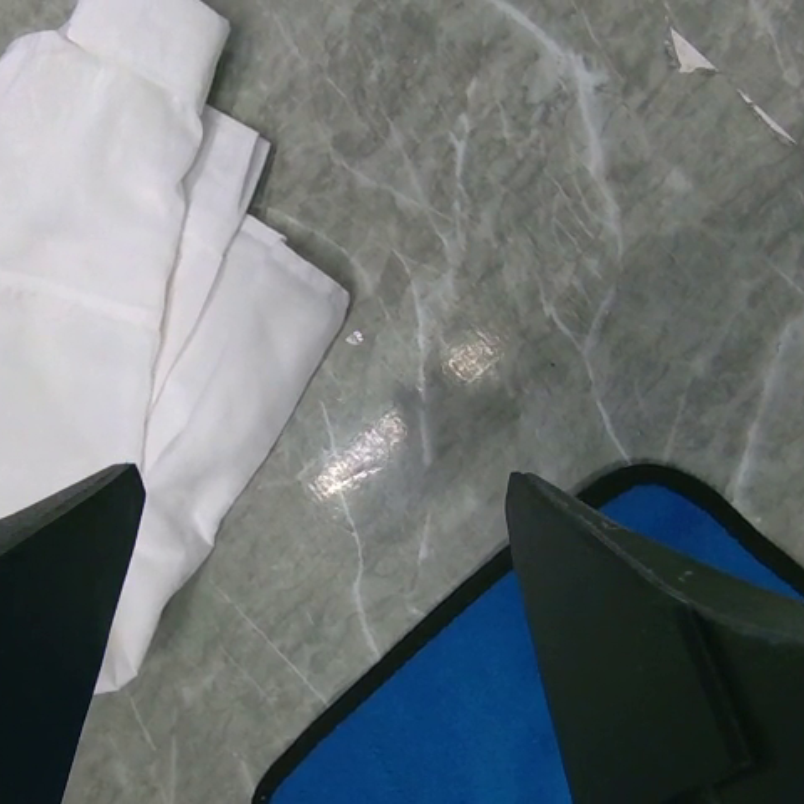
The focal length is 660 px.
Counting only the direction the gripper points, the white cloth at (17, 344) is ahead of the jaw tips by 15 centimeters.
To line the gripper up with the white cloth at (17, 344), it needs to move 16 centimeters to the left.
For the fingers to line up with the blue cloth at (456, 729), the hand should shift 6 centimeters to the right.
